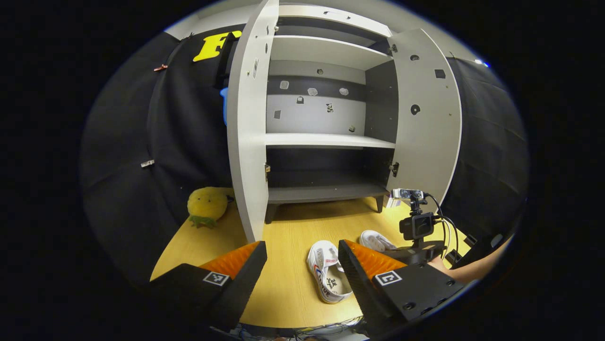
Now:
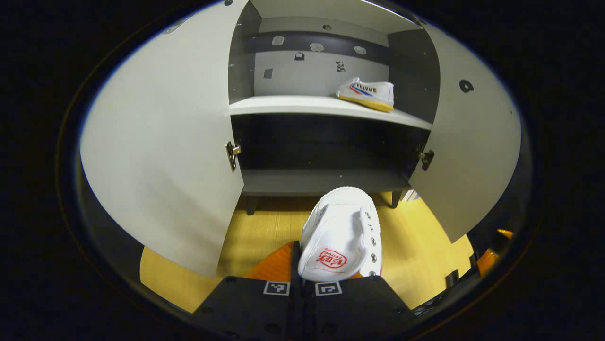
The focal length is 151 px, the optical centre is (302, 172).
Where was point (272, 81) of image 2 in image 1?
[280, 121]
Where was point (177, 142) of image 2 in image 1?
[253, 155]
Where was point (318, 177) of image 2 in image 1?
[320, 190]
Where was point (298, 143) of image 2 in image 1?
[300, 170]
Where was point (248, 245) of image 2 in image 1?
[271, 244]
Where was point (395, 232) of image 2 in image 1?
[384, 227]
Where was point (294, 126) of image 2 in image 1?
[297, 156]
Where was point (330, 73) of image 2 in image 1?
[322, 114]
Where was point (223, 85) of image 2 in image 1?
[263, 125]
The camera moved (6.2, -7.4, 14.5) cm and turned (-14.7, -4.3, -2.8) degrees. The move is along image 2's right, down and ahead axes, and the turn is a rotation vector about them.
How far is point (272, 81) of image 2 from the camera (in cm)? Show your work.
Match in image 1: (280, 121)
Lens distortion: too large to triangulate
Estimated depth ≈ 41.8 cm
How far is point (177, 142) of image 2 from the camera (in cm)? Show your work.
Match in image 1: (253, 155)
Lens distortion: too large to triangulate
Estimated depth ≈ 11.4 cm
